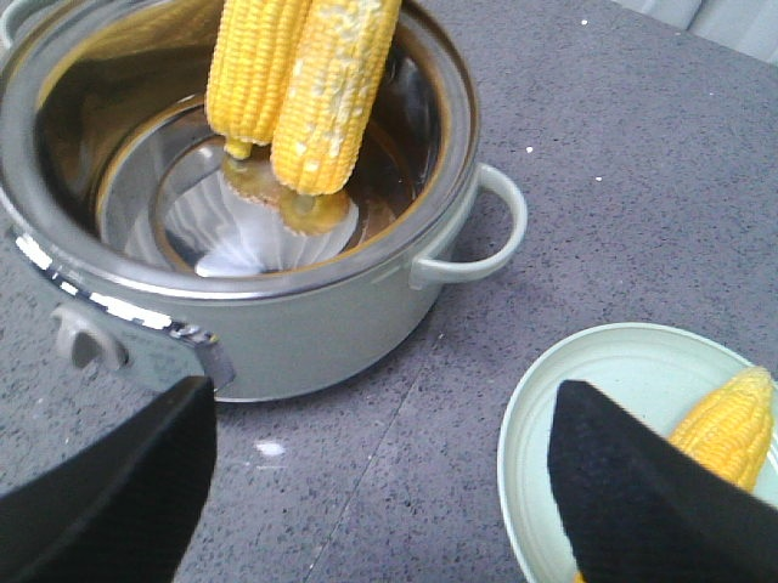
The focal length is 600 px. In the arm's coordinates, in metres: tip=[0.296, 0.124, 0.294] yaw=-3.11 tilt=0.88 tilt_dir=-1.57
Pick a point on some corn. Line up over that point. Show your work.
Corn: at (347, 33)
Where the gripper would land: (360, 543)
Error right in the image: about -0.017 m
Error up in the image: about 0.228 m
Image right, in the arm's axes = (cos(yaw), sin(yaw)) = (cos(-3.11), sin(-3.11)) = (-1.000, -0.032)
Image up, in the arm's axes = (-sin(yaw), cos(yaw)) = (0.032, -1.000)
Move = error right * image right + error up * image up = -0.017 * (-1.000, -0.032) + 0.228 * (0.032, -1.000) = (0.024, -0.227) m
Target = tip + move = (0.296, 0.124) + (0.024, -0.227) = (0.320, -0.103) m
Length of the move = sqrt(0.024^2 + (-0.227)^2) = 0.228 m
Lined up already (within 0.02 m)? 0.228 >= 0.02, so no
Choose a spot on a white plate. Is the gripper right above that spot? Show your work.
White plate: at (654, 369)
Where the gripper would land: (360, 543)
Error right in the image: about 0.180 m
Error up in the image: about 0.101 m
Image right, in the arm's axes = (cos(yaw), sin(yaw)) = (cos(-3.11), sin(-3.11)) = (-1.000, -0.032)
Image up, in the arm's axes = (-sin(yaw), cos(yaw)) = (0.032, -1.000)
Move = error right * image right + error up * image up = 0.180 * (-1.000, -0.032) + 0.101 * (0.032, -1.000) = (-0.177, -0.107) m
Target = tip + move = (0.296, 0.124) + (-0.177, -0.107) = (0.119, 0.017) m
Length of the move = sqrt((-0.177)^2 + (-0.107)^2) = 0.207 m
Lined up (within 0.02 m)? 0.207 >= 0.02, so no
